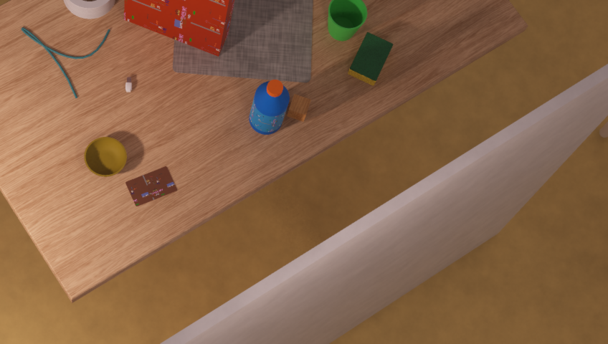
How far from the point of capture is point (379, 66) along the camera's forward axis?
2720 millimetres

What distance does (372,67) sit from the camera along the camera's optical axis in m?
2.717

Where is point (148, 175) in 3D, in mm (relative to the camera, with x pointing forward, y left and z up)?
(2611, 298, -6)

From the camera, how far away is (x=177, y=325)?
11.000 feet

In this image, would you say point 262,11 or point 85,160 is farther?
point 262,11

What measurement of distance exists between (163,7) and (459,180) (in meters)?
0.692

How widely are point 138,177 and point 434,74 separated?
0.637 meters

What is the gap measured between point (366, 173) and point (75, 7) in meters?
1.125

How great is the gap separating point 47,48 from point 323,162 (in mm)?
1064

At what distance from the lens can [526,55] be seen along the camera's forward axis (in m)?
3.732

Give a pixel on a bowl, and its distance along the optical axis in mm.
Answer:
(105,156), 2608 mm

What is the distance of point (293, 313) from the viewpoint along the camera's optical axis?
2.504 meters

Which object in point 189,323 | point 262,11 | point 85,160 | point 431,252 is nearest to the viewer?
point 85,160

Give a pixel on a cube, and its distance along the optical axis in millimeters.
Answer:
(299, 107), 2662 millimeters

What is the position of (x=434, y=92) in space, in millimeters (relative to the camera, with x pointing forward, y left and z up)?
(3657, -350, 213)

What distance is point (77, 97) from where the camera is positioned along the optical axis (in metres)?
2.644

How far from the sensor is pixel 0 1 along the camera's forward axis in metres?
3.576

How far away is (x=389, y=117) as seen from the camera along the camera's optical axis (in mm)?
3616

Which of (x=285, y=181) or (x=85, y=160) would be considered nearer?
(x=85, y=160)
